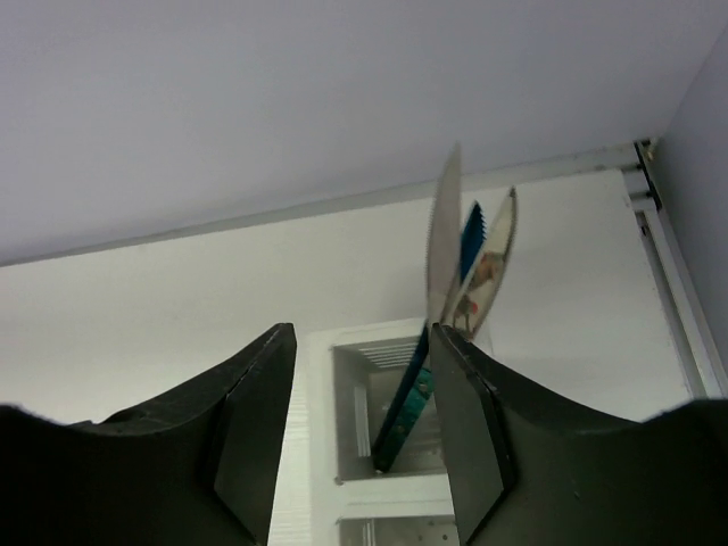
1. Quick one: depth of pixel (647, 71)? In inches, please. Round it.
13
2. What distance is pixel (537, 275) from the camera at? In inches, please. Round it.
15
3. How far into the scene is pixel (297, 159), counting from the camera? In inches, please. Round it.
16
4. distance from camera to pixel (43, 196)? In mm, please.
438
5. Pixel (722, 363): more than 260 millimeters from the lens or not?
yes
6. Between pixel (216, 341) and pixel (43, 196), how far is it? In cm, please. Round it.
22
